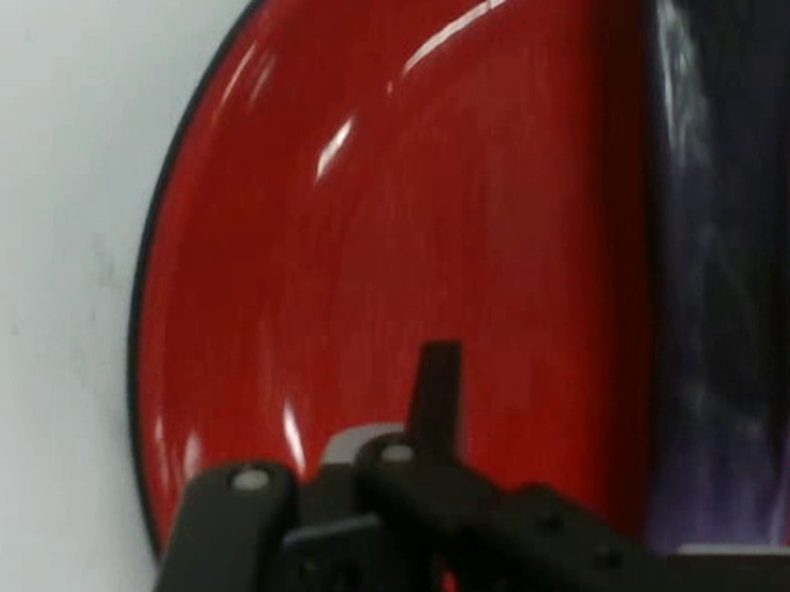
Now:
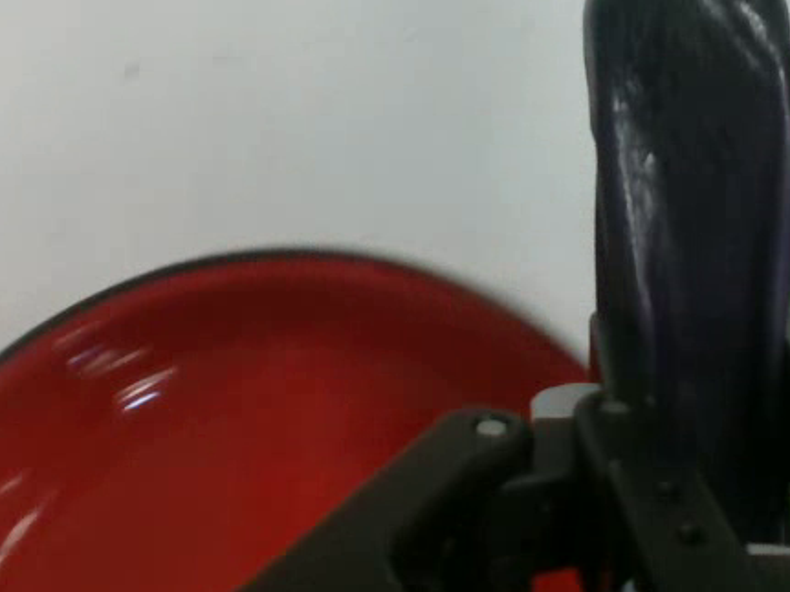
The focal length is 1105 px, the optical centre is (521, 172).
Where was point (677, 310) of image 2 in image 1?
moved
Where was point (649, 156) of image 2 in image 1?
moved
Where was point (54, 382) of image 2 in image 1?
out of view
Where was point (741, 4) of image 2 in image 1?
moved
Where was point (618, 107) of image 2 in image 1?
moved
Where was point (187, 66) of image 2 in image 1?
out of view
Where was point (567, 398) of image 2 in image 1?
on the gripper
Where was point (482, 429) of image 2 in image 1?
on the gripper
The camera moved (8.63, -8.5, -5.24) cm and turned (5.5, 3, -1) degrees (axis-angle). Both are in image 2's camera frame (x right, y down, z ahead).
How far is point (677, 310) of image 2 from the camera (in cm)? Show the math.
Same point in image 1: it moved, so can't triangulate
Estimated depth ≈ 15.8 cm
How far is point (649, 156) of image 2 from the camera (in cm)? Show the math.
Same point in image 1: it moved, so can't triangulate
Estimated depth ≈ 15.9 cm
